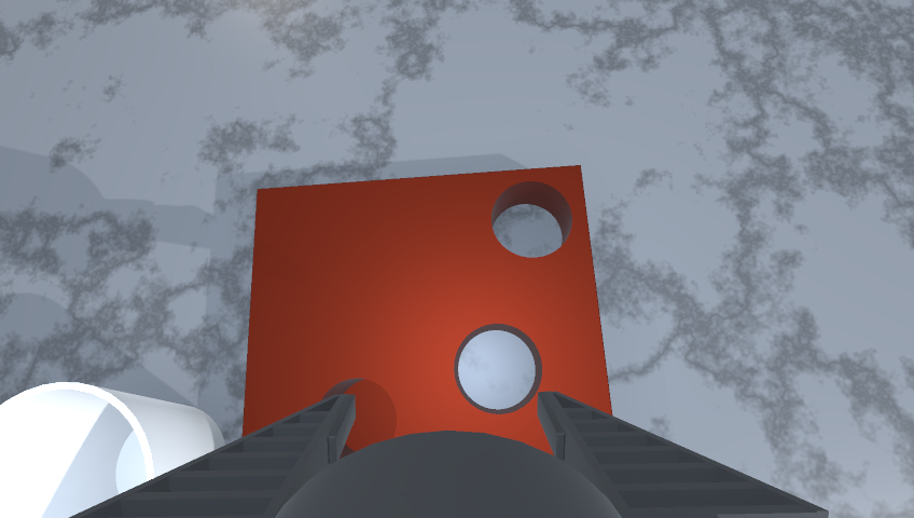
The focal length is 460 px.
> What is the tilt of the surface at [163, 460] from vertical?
Approximately 10°.
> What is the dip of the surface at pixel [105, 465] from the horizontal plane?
Approximately 79°.
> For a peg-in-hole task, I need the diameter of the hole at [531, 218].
Approximately 42mm.
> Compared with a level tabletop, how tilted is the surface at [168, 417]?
Approximately 80°.
